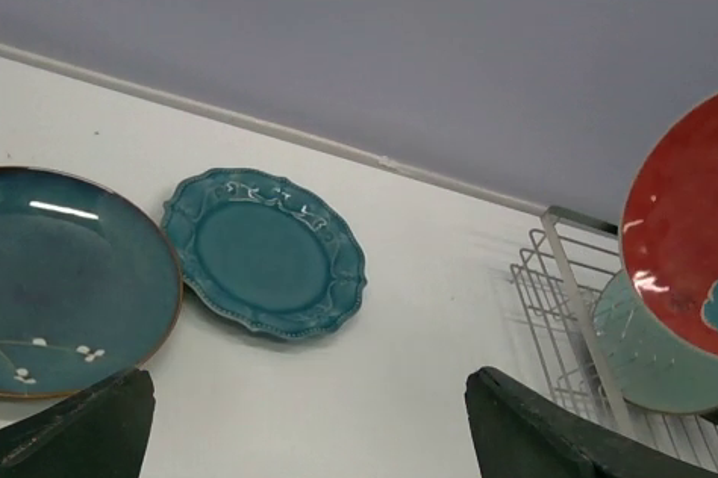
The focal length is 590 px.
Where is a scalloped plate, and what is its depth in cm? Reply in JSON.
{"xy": [273, 259], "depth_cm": 57.3}
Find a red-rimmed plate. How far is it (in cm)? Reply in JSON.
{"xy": [717, 221], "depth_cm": 45.4}
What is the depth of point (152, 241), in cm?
50.0
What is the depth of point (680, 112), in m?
0.770
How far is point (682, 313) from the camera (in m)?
0.460
